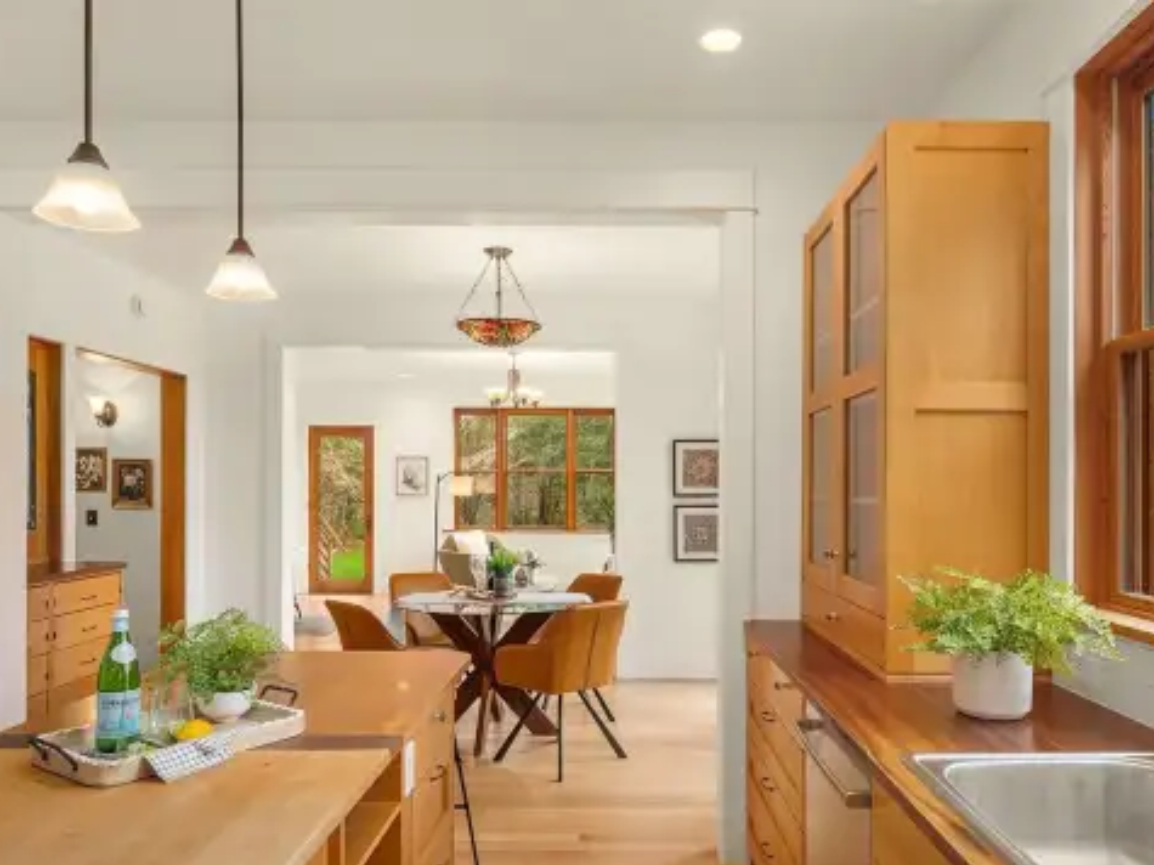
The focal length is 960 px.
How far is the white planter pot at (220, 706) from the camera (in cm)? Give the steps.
Edges: (195, 705), (253, 701)
Real size ≈ 11.7 cm
Apparent size = √((253 − 195)² + (705 − 701)²) = 58 px
Distance from the camera = focal length × real size ÷ apparent size = 960 × 11.7 ÷ 58 = 193.7 cm
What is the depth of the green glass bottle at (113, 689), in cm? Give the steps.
Edges: (122, 608), (115, 753)
Real size ≈ 25.2 cm
Apparent size = √((122 − 115)² + (753 − 608)²) = 145 px
Distance from the camera = focal length × real size ÷ apparent size = 960 × 25.2 ÷ 145 = 166.8 cm
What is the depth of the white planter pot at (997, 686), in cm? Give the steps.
Edges: (950, 685), (1033, 685)
Real size ≈ 17.7 cm
Apparent size = 1033 − 950 = 83 px
Distance from the camera = focal length × real size ÷ apparent size = 960 × 17.7 ÷ 83 = 204.7 cm
